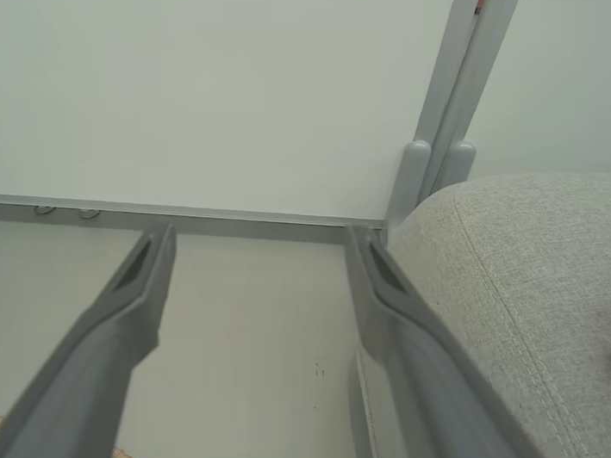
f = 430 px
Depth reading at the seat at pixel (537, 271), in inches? 12.1
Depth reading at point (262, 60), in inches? 22.2
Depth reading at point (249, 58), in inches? 22.1
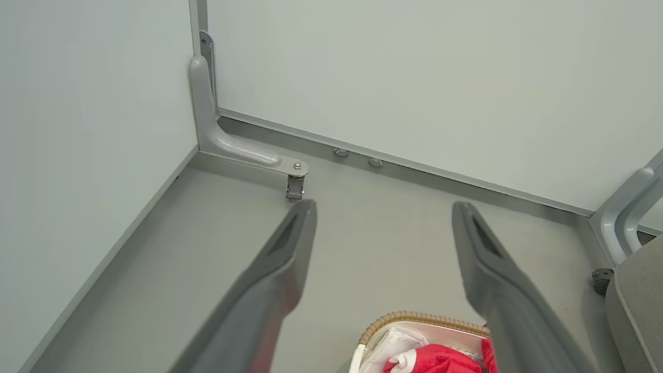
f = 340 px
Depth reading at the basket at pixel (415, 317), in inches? 16.5
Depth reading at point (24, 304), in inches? 14.4
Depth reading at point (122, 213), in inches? 19.6
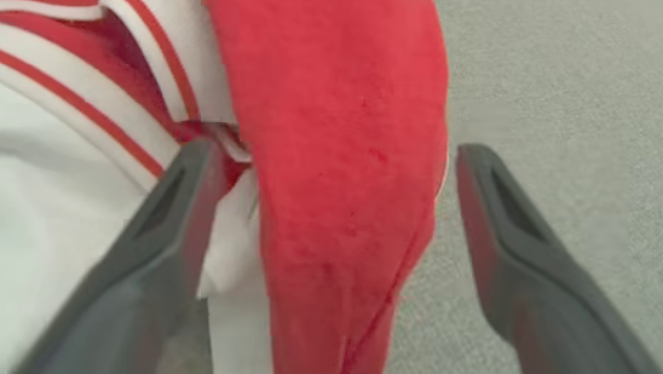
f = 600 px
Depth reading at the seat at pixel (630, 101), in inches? 18.5
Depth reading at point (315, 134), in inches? 5.4
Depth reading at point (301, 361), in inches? 5.5
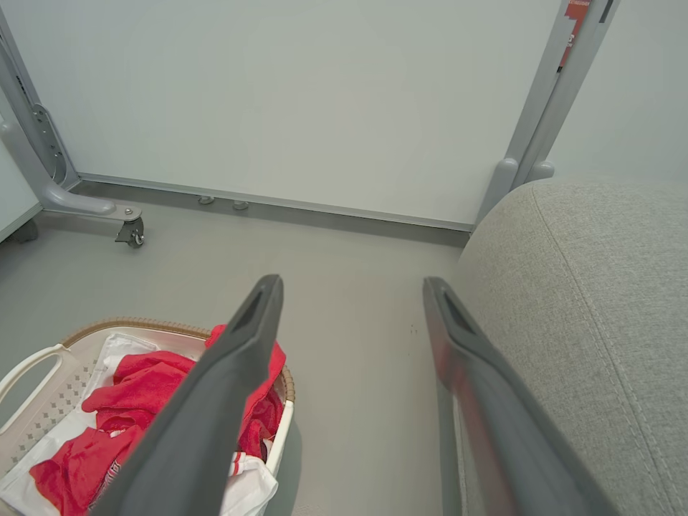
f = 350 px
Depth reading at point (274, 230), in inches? 32.6
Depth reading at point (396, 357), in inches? 23.5
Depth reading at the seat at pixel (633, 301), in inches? 10.1
